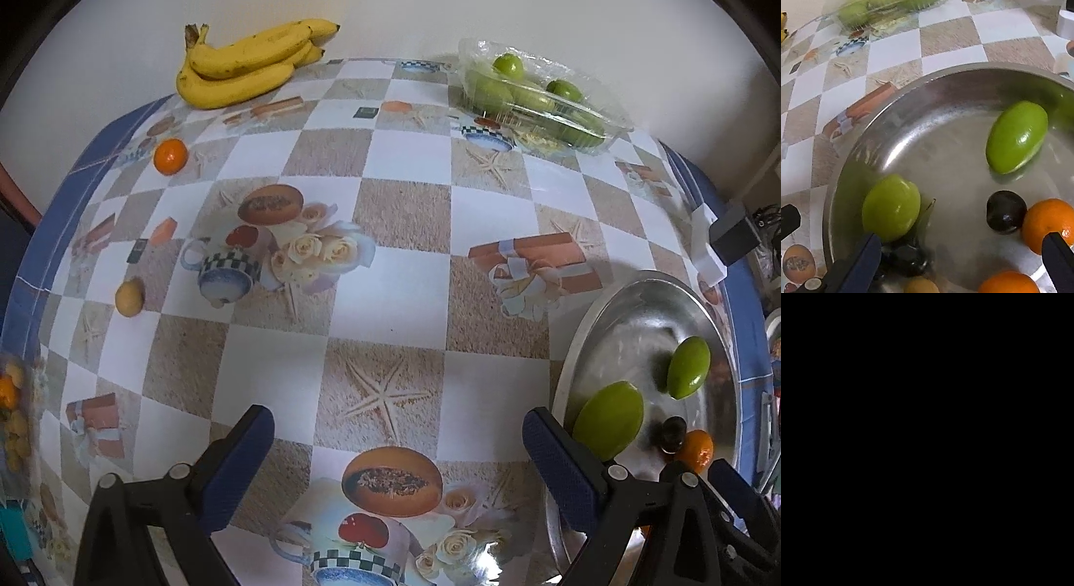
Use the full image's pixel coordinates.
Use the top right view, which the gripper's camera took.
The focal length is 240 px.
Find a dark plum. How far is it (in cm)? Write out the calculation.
Position in the image: (1006, 212)
Endpoints: (1006, 190), (1006, 234)
Apparent size = 234 - 190 = 44 px
Real size: about 2.8 cm
Distance = focal length * real size / apparent size = 240 * 2.8 / 44 = 15.3 cm
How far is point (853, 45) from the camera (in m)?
0.27
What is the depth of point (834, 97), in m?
0.24
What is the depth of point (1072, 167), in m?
0.17
